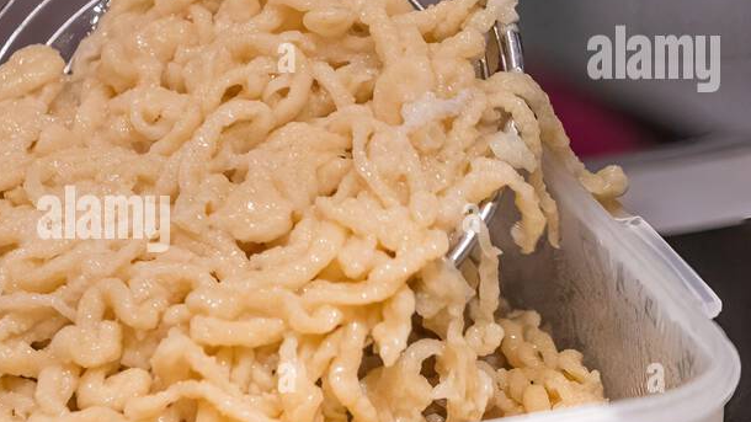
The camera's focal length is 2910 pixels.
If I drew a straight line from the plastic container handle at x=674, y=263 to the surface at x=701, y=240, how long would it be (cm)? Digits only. 23.0
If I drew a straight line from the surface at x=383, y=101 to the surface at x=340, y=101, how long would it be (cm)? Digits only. 1.3
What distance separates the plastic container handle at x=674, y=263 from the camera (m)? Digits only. 0.778
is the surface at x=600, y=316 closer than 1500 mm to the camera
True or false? true
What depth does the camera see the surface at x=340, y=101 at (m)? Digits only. 0.825
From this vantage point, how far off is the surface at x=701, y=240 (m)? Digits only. 1.002
